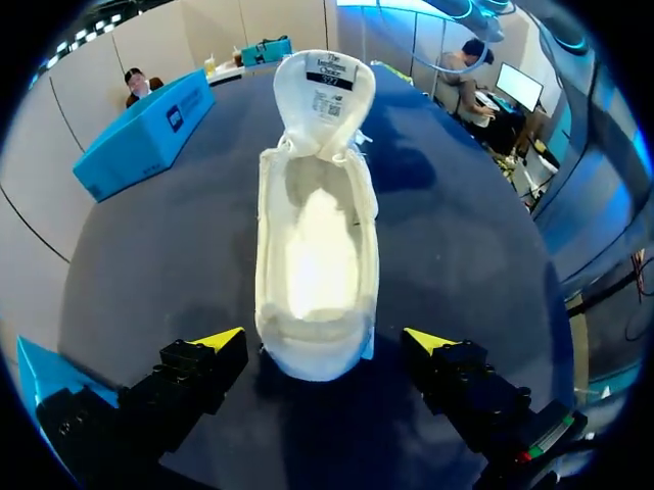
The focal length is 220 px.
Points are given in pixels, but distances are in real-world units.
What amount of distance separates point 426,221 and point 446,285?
0.082 m

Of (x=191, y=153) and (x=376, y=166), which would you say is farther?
(x=191, y=153)

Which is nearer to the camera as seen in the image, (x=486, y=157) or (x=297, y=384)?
(x=297, y=384)

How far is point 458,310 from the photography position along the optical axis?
18.3 cm

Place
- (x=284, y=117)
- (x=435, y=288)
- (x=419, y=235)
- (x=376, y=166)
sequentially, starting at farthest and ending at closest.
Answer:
(x=376, y=166), (x=419, y=235), (x=435, y=288), (x=284, y=117)

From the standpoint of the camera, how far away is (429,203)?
25.0cm

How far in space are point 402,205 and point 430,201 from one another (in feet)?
0.143

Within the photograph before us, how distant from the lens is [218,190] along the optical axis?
280mm

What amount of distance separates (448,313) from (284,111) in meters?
0.230

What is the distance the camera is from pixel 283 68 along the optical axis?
10.7cm

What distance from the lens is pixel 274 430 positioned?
0.448 feet

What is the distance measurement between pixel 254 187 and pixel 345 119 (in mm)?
176

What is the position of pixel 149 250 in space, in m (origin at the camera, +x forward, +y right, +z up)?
(0.234, -0.250, -0.001)

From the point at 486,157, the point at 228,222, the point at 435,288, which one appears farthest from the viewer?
the point at 486,157

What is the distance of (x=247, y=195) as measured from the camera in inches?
10.58

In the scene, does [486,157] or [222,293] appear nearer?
[222,293]

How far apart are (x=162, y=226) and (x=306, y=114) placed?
260 millimetres

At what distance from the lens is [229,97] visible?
1.678 ft

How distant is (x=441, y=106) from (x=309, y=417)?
2181 mm

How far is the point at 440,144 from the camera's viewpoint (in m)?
0.322

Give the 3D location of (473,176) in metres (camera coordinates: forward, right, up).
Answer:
(0.279, 0.245, 0.122)

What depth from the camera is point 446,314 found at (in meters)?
0.182

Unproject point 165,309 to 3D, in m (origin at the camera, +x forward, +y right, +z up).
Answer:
(0.192, -0.184, -0.069)
